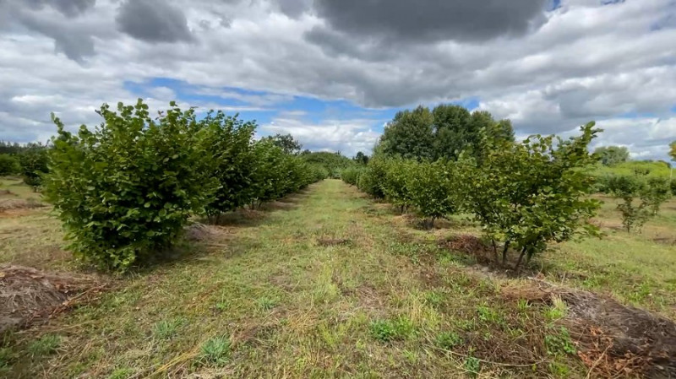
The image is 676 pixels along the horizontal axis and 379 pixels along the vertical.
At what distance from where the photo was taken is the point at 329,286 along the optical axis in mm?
4785

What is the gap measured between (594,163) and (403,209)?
9.92 meters

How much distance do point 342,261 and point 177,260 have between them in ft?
9.50

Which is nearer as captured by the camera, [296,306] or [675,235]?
[296,306]

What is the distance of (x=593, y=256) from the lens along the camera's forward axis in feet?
24.5

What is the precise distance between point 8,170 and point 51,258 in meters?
23.2

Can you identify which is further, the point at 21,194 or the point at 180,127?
the point at 21,194

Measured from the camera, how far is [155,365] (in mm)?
2904

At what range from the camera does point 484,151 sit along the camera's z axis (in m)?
6.06

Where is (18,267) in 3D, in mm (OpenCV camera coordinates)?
(-4128, 1003, 4531)

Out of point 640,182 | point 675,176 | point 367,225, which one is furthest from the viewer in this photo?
point 675,176

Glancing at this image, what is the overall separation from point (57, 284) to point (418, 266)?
5113 millimetres

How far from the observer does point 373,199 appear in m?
21.5

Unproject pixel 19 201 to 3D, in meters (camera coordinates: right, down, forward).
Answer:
(-12.01, 0.45, 13.22)

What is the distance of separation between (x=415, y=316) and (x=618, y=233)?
1161 cm

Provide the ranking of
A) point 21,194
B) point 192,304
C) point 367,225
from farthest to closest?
point 21,194 > point 367,225 > point 192,304

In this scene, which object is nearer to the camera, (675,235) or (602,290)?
(602,290)

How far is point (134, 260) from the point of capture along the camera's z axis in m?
5.50

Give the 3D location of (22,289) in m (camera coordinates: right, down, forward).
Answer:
(-3.58, 1.13, 3.99)

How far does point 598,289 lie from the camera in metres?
5.00

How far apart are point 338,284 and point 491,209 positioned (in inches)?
109

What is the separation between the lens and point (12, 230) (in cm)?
812

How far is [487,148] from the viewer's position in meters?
5.93
